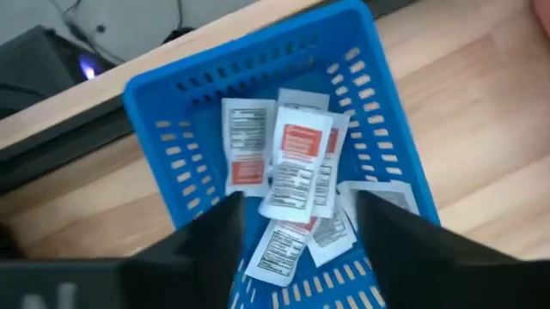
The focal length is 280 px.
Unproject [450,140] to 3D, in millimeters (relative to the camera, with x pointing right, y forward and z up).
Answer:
(116, 185, 11)

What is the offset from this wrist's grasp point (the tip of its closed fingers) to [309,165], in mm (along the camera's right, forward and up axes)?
(8, 48, 15)

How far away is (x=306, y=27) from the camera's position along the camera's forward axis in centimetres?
12.1

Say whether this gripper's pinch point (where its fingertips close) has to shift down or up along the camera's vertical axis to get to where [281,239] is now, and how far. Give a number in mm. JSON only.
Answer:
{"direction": "down", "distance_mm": 31}

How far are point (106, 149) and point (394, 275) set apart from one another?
17.4 centimetres

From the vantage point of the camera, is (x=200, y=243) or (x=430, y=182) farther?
(x=430, y=182)

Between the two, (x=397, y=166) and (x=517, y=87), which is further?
(x=517, y=87)

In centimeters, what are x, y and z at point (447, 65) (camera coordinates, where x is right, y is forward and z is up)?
(11.2, 18.1, 6.0)

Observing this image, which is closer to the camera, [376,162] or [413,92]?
[376,162]

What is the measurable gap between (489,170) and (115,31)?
114.1 centimetres

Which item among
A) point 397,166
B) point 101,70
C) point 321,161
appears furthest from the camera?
point 101,70

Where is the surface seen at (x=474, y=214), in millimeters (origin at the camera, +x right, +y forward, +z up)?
(136, 189, -39)

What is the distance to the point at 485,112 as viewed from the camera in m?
0.18

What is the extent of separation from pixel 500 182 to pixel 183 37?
231 mm

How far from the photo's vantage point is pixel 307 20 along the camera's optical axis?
0.12m

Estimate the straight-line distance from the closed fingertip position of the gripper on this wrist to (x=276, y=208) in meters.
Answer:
0.05

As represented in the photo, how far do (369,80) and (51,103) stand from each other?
0.19m

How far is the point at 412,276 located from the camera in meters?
0.07

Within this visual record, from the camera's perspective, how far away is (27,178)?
0.519 ft

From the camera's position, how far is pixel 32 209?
0.564 feet

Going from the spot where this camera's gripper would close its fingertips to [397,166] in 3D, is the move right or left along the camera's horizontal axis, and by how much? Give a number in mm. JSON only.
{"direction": "right", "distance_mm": 49}

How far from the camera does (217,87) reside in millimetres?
150

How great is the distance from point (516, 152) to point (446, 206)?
6.1 cm

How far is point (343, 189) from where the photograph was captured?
17.9 cm

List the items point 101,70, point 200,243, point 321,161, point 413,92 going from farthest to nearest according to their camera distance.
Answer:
1. point 101,70
2. point 413,92
3. point 321,161
4. point 200,243

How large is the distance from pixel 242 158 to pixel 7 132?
14.3 cm

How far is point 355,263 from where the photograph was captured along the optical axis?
177 millimetres
